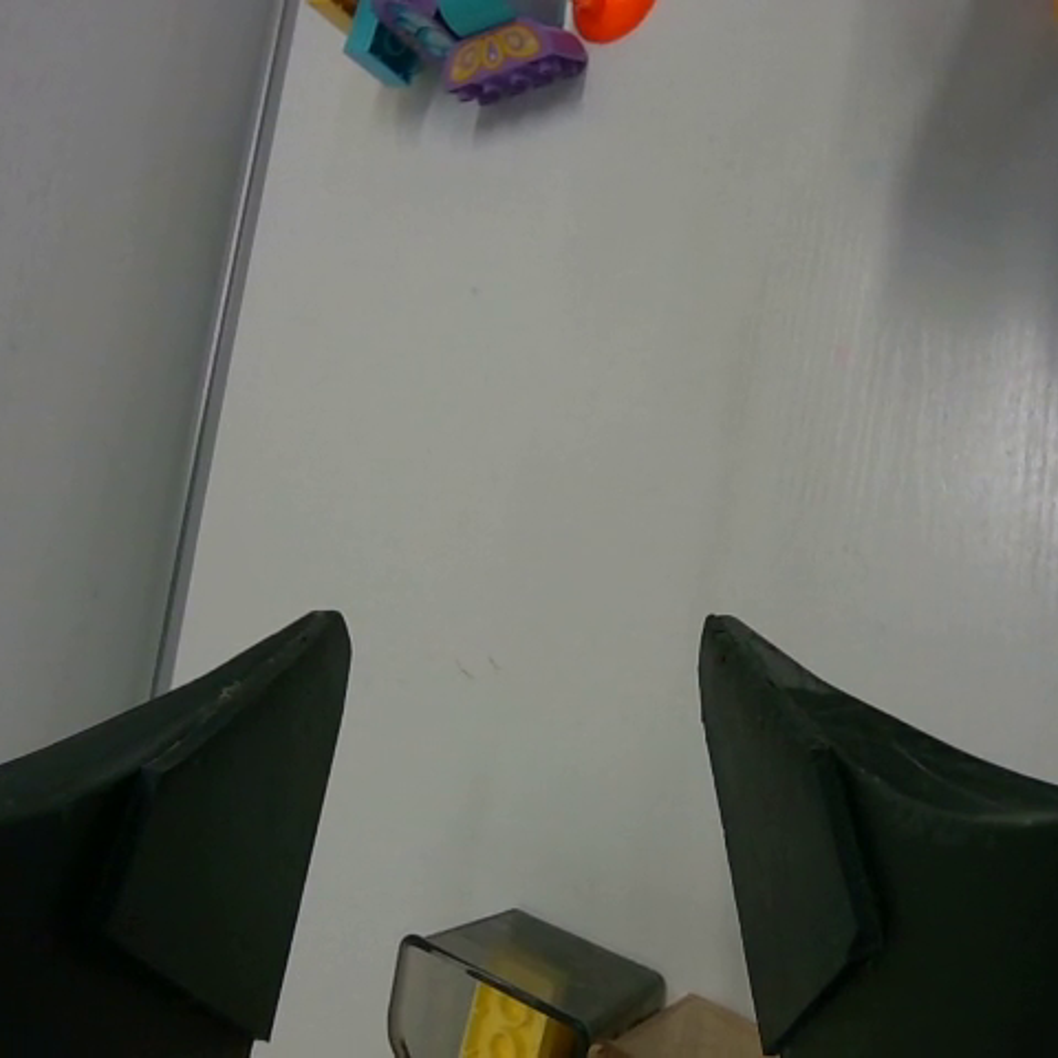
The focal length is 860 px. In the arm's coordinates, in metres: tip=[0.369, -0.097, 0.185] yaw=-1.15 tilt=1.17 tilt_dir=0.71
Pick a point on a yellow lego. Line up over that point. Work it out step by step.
Yellow lego: pixel (505, 1026)
Going straight down, the gripper lands at: (835, 671)
Error right in the image ≈ -0.107 m
Error up in the image ≈ -0.119 m
Image right, in the arm's axes = (cos(yaw), sin(yaw)) = (cos(-1.15), sin(-1.15)) = (0.408, -0.913)
Image up, in the arm's axes = (-sin(yaw), cos(yaw)) = (0.913, 0.408)
Move = error right × image right + error up × image up = -0.107 × (0.408, -0.913) + (-0.119) × (0.913, 0.408) = (-0.152, 0.049) m
Target = tip + move = (0.369, -0.097) + (-0.152, 0.049) = (0.217, -0.048) m
Distance to move = √((-0.152)² + 0.049²) = 0.160 m
Lined up already (within 0.02 m)? 0.160 ≥ 0.02, so no
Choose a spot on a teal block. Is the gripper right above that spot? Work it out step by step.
Teal block: pixel (373, 45)
Going straight down, the gripper lands at: (835, 671)
Error right in the image ≈ -0.189 m
Error up in the image ≈ 0.310 m
Image right, in the arm's axes = (cos(yaw), sin(yaw)) = (cos(-1.15), sin(-1.15)) = (0.408, -0.913)
Image up, in the arm's axes = (-sin(yaw), cos(yaw)) = (0.913, 0.408)
Move = error right × image right + error up × image up = -0.189 × (0.408, -0.913) + 0.310 × (0.913, 0.408) = (0.206, 0.299) m
Target = tip + move = (0.369, -0.097) + (0.206, 0.299) = (0.575, 0.202) m
Distance to move = √(0.206² + 0.299²) = 0.363 m
Lined up (within 0.02 m)? 0.363 ≥ 0.02, so no
